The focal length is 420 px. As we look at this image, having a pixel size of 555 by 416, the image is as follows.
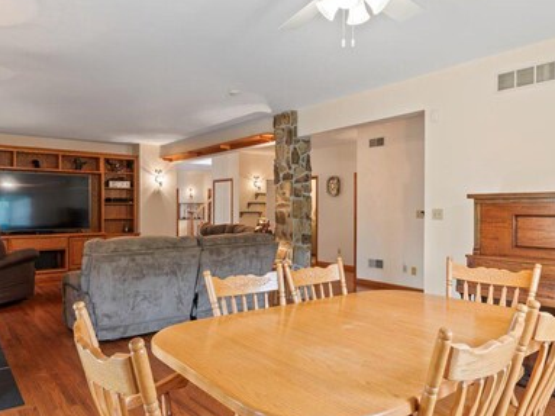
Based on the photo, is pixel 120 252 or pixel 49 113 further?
pixel 49 113

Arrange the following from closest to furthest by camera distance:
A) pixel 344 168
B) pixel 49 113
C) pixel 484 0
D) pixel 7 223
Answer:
pixel 484 0 < pixel 49 113 < pixel 7 223 < pixel 344 168

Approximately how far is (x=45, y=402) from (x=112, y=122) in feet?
14.8

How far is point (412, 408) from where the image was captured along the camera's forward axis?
1.10 metres

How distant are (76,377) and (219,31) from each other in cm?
272

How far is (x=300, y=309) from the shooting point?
2.00 metres

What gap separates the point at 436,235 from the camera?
416 centimetres

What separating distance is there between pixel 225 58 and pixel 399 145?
10.9ft

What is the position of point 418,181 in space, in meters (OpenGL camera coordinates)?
(1.88, 0.36, -5.92)

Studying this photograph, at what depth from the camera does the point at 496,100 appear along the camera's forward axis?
148 inches

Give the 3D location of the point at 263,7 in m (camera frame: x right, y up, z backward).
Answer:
(-0.10, 1.30, -2.73)

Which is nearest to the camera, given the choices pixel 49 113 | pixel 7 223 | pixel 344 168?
pixel 49 113

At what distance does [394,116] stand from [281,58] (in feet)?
4.94

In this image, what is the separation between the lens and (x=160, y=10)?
2711 millimetres

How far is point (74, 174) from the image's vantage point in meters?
7.43

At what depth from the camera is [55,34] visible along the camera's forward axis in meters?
3.02

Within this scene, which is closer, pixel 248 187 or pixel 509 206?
pixel 509 206

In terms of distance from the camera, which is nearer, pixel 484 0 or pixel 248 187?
pixel 484 0

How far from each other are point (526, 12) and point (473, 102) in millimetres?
1026

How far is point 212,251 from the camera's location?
417 centimetres

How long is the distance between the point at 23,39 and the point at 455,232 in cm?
401

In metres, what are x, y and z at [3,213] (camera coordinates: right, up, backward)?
(-4.51, -0.09, -6.59)

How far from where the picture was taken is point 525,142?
11.8 feet
